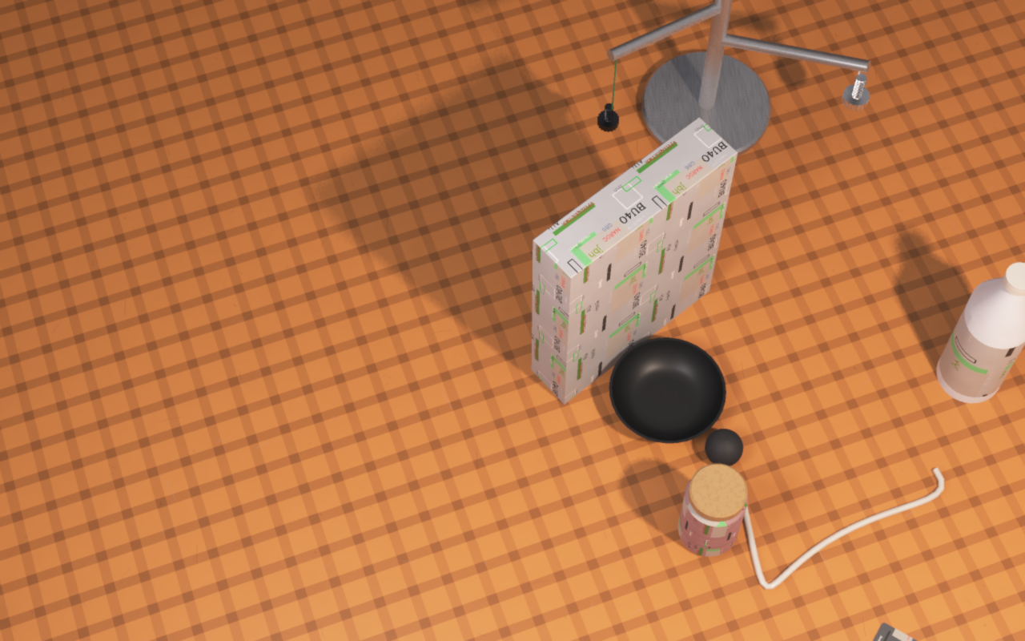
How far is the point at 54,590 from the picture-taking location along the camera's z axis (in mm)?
1708

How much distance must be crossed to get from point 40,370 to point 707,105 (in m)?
0.803

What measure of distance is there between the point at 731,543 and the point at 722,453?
93 millimetres

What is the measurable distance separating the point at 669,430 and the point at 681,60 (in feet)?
1.548

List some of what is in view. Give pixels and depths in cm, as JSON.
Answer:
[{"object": "bolt", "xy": [856, 94], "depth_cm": 181.0}]

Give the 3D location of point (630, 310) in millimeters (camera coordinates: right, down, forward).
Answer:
(121, -10, 1728)

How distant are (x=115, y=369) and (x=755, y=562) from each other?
0.709 m

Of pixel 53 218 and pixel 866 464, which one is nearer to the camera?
pixel 866 464

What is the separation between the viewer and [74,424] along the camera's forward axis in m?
1.792

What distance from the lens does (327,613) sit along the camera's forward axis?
169.5 cm

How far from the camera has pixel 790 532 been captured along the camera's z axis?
1.732m

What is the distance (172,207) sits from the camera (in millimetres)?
1915

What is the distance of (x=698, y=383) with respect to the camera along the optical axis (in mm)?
1802

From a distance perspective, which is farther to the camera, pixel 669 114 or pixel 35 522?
pixel 669 114

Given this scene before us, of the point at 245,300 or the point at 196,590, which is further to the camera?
the point at 245,300

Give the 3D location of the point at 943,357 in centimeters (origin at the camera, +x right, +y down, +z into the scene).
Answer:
(45.5, 3.9, 178.3)

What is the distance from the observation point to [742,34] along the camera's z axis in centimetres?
202.2

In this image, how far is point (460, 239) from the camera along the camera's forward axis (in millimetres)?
1894
